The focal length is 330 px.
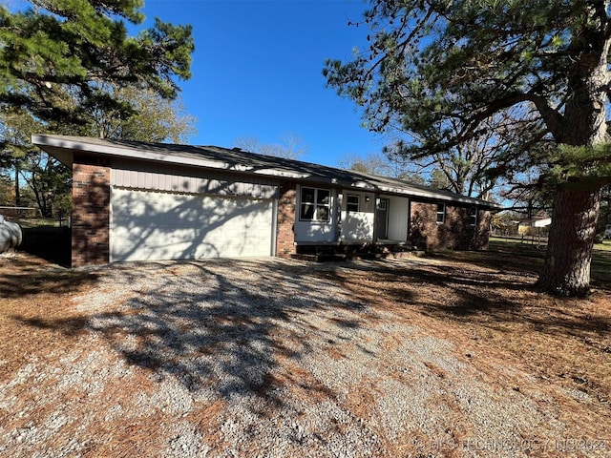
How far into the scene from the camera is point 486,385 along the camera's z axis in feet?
10.2

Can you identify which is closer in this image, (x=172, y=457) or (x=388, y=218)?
(x=172, y=457)

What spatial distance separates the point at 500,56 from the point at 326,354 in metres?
6.34

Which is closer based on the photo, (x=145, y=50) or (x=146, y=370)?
(x=146, y=370)

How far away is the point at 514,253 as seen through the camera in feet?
51.8

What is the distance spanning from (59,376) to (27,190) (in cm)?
4434

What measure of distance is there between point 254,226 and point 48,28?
7238 mm

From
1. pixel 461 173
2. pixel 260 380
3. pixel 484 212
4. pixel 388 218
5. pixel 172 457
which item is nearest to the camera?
pixel 172 457

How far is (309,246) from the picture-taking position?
10773 mm

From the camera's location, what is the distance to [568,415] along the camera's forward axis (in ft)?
8.86

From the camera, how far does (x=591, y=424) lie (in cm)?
260

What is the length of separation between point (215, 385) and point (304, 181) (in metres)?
8.32

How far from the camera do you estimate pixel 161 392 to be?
8.80ft

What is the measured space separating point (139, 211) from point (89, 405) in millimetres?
6434

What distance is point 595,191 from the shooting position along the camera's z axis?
20.1 feet

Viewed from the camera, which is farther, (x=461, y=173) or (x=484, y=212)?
(x=461, y=173)

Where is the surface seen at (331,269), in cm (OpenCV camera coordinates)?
(70, 107, 870)

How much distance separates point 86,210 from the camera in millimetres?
7336

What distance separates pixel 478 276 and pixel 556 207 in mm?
2768

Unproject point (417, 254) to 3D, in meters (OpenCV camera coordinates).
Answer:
(4.39, 0.99, 12.86)

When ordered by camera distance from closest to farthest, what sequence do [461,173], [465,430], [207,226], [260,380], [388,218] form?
[465,430]
[260,380]
[207,226]
[388,218]
[461,173]

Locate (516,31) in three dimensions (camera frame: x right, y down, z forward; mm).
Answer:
(3430, -3228, 5352)

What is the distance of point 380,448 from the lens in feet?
7.21
